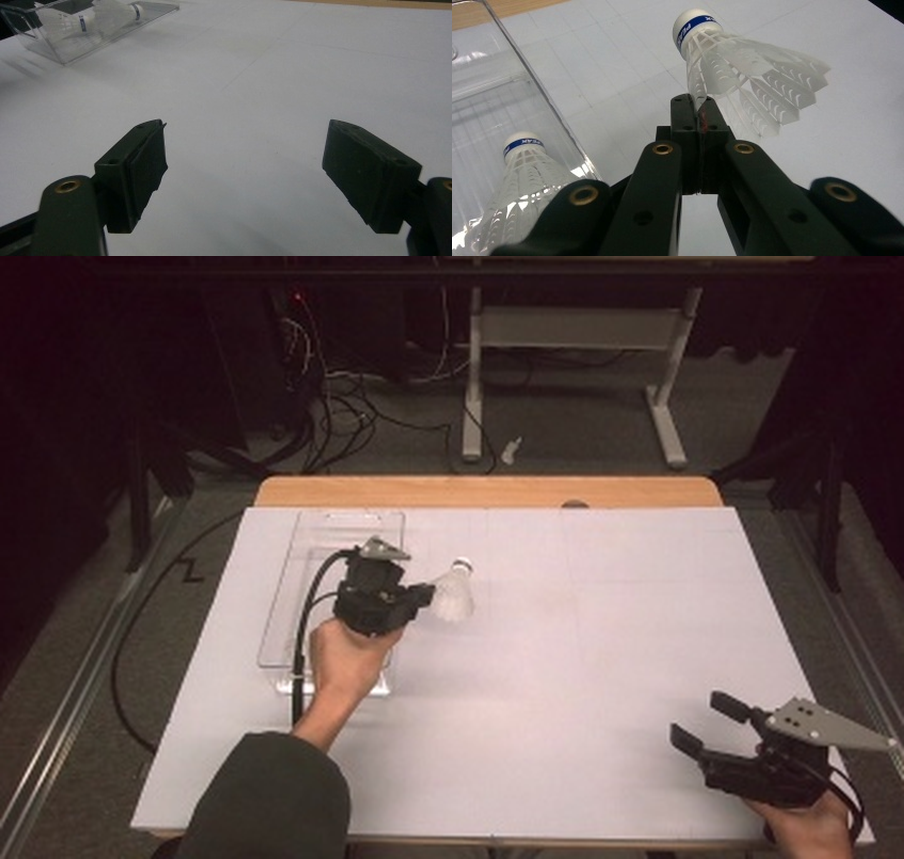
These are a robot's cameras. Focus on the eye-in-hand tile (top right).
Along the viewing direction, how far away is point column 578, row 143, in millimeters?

200 millimeters.

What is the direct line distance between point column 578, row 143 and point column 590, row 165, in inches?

0.9 inches.

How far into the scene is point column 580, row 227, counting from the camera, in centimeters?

5.1 centimeters.

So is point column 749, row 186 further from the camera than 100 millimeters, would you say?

No.

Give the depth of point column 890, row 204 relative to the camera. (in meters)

0.220 meters.

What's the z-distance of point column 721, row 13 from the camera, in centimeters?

32.0 centimeters.

